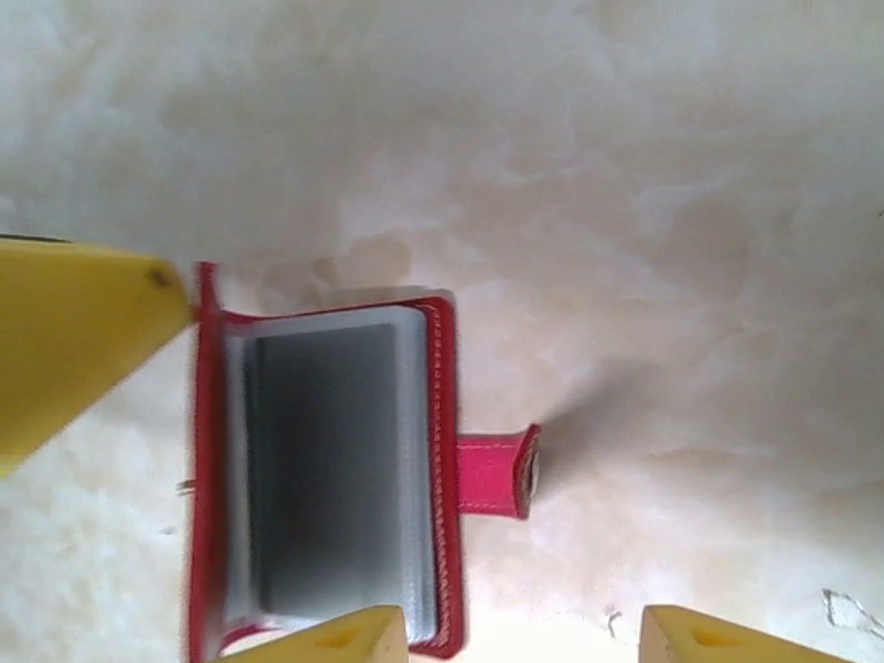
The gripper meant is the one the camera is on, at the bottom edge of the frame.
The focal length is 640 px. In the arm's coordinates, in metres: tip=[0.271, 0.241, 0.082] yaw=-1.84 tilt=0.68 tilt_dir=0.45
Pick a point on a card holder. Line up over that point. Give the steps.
Card holder: pixel (333, 493)
Spot straight below the gripper: (659, 549)
Offset right in the image ≈ -0.096 m
Offset up in the image ≈ 0.010 m
Image right, in the arm's axes = (cos(yaw), sin(yaw)) = (cos(-1.84), sin(-1.84)) = (-0.266, -0.964)
Image up, in the arm's axes = (-sin(yaw), cos(yaw)) = (0.964, -0.266)
Move = offset right * image right + offset up * image up = -0.096 * (-0.266, -0.964) + 0.010 * (0.964, -0.266) = (0.035, 0.090) m
Goal = tip + move = (0.271, 0.241) + (0.035, 0.090) = (0.306, 0.331) m
Distance to move = sqrt(0.035^2 + 0.090^2) = 0.097 m
Lined up to begin with (within 0.02 m)? 0.097 >= 0.02, so no
